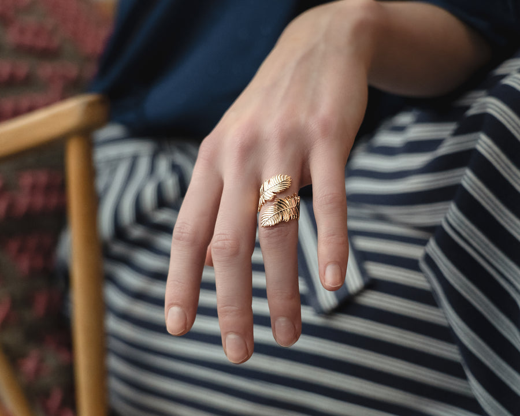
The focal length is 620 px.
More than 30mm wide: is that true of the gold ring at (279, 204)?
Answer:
No
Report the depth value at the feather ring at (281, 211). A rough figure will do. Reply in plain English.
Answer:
Measured from the camera, the feather ring at (281, 211) is 287mm away.
